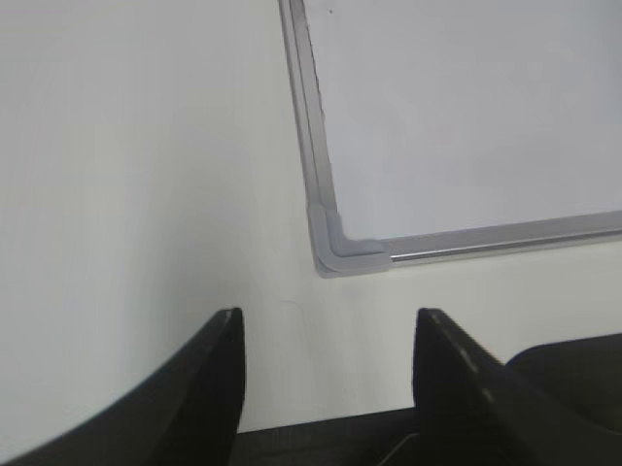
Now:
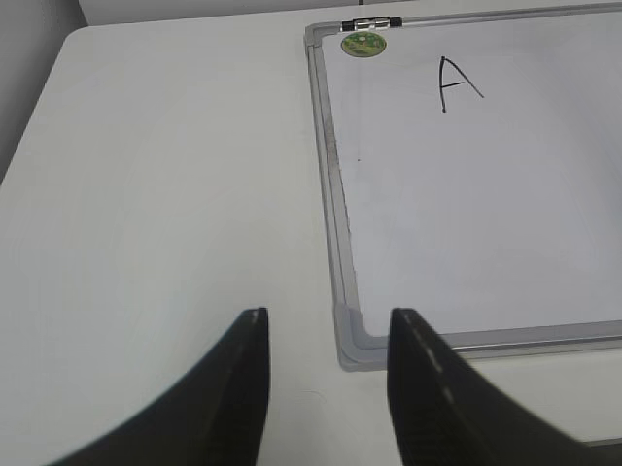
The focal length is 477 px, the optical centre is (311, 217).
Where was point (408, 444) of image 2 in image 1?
on the gripper
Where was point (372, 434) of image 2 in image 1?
[354, 344]
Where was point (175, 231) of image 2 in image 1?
[107, 118]
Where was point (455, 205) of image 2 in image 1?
[449, 70]
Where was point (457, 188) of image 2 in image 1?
[452, 48]
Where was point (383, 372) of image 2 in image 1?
[364, 278]
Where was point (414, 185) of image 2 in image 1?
[400, 45]
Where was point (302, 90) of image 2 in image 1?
out of view
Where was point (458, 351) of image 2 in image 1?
[446, 252]
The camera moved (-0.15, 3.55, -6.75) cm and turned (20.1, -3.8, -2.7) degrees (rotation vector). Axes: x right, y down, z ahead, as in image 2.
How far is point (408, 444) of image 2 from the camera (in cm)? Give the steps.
Match in image 1: it moves with the camera, so can't triangulate
Depth by eye: about 9.9 cm
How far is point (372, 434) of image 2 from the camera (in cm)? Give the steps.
Match in image 1: (354, 344)
Lens distortion: small
Corrected for the turn = (354, 344) rotated by (-20.1, 3.8, 2.7) degrees = (386, 557)
Parallax in y = 557 - 434 = 123 px
Pixels from centre = 557 - 217 = 340 px
Depth = (focal length * move down - pixels from centre * move ahead) / parallax = (477 * 3.55 - 340 * (-6.75)) / 123 = (1693.35 - (-2295)) / 123 = 3988.35 / 123 = 32.4 cm
